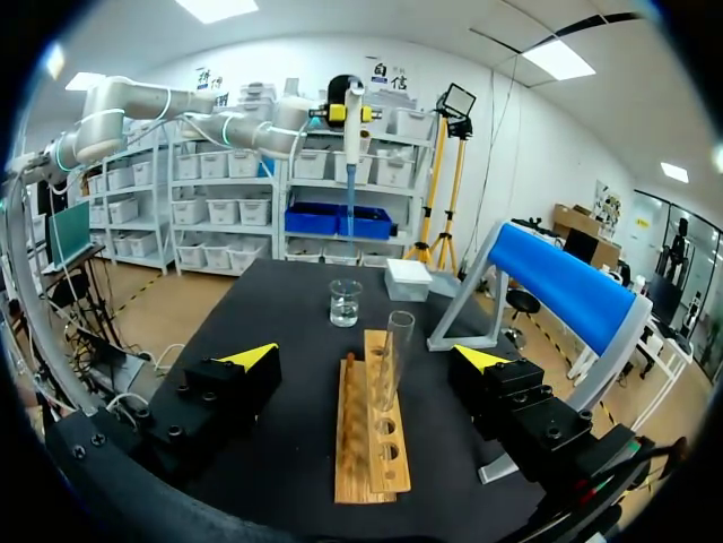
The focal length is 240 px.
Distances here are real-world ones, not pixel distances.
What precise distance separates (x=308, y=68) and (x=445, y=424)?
8.981ft

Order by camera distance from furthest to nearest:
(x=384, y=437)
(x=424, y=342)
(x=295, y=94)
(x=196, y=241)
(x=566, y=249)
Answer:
(x=196, y=241), (x=566, y=249), (x=295, y=94), (x=424, y=342), (x=384, y=437)

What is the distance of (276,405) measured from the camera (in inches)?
11.23

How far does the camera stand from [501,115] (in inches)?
79.34

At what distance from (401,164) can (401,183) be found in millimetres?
163

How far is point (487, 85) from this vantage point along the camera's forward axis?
6.136 ft

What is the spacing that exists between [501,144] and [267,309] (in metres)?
2.832

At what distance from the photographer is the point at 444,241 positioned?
80.87 inches

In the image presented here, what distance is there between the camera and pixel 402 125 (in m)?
1.617

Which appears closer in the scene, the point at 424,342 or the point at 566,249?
the point at 424,342

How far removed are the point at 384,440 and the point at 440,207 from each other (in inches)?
95.58

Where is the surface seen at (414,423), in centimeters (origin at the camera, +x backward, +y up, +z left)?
(-28.3, -22.8, -6.8)

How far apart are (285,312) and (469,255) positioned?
255.7cm

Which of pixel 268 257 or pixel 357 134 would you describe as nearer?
pixel 357 134

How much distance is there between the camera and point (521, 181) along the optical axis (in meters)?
2.333

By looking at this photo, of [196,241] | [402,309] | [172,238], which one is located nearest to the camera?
[402,309]

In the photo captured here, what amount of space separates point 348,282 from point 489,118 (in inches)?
104.94

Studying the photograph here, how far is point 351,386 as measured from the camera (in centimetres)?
31.9

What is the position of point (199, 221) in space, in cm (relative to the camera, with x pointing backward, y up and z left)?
(-186.7, 42.1, 161.5)

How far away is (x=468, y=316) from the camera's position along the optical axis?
0.567m

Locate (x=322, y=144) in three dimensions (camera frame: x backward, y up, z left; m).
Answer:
(-1.978, 1.110, 0.406)

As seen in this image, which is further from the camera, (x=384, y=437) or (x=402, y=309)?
(x=402, y=309)

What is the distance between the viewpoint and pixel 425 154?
1.973m
